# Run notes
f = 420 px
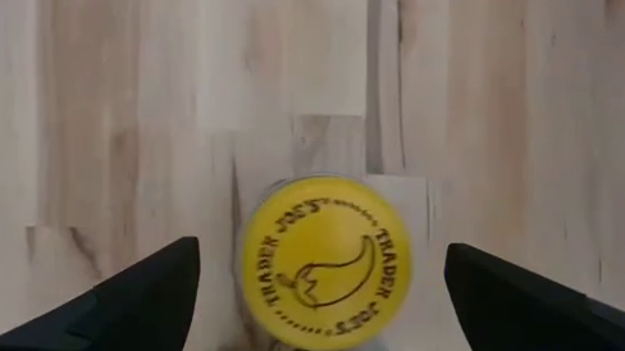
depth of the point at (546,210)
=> 235 millimeters
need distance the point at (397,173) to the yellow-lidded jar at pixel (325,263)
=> 124 millimeters
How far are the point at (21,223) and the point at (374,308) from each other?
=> 192 millimeters
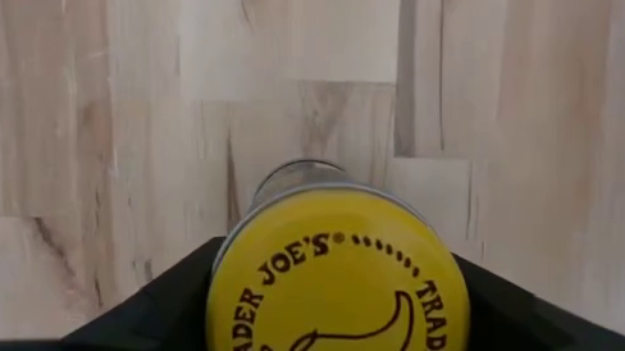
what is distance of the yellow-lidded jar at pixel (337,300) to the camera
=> 73 millimeters
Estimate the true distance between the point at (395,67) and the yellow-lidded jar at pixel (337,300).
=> 128 millimeters
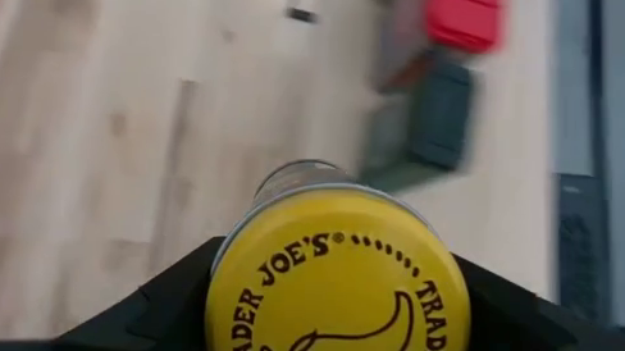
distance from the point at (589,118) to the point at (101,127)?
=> 1600 millimeters
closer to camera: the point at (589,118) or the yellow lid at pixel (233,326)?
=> The yellow lid at pixel (233,326)
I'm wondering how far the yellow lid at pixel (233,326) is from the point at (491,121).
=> 297 millimeters
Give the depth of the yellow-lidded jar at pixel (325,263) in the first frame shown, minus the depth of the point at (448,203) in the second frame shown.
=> -72 millimeters
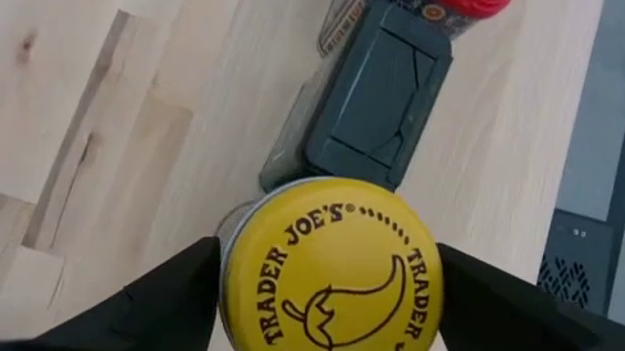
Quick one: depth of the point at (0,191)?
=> 289 millimeters
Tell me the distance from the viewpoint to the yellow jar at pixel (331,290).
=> 85 millimeters
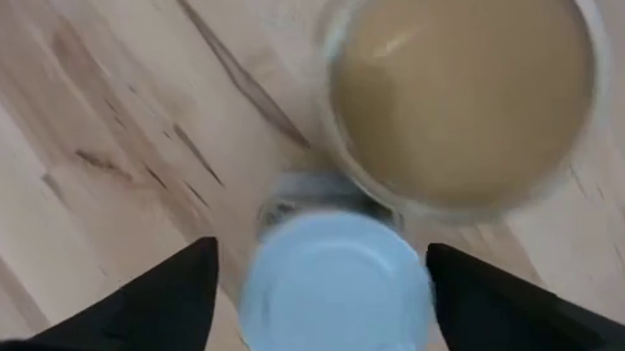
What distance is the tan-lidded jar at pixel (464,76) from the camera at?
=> 88 millimeters
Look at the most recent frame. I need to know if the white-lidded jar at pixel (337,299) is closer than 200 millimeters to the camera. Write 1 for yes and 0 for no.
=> 1
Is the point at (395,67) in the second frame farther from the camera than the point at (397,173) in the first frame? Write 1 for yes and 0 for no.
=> 0
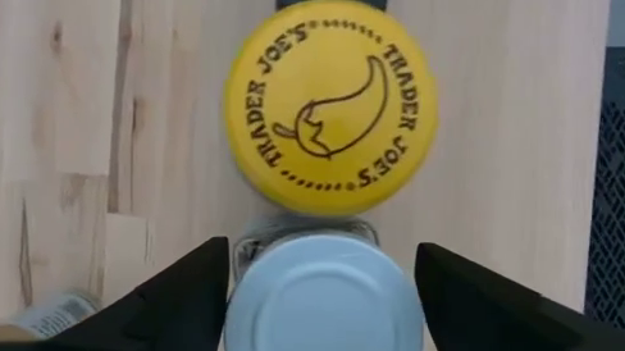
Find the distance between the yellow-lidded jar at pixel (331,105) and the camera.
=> 91 millimeters
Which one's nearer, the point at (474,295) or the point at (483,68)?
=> The point at (474,295)
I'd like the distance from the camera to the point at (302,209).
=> 94 millimeters
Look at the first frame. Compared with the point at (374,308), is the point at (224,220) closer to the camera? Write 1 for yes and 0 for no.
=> 0
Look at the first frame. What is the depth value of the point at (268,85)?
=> 220 millimeters
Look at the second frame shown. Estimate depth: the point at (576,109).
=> 184 millimeters
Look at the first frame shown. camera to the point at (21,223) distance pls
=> 205 millimeters
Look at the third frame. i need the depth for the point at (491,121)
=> 321 millimeters
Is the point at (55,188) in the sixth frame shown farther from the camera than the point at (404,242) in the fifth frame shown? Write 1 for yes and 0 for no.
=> 1
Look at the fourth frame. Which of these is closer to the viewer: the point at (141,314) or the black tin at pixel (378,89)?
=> The point at (141,314)
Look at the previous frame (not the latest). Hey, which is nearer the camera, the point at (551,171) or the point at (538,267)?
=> The point at (551,171)
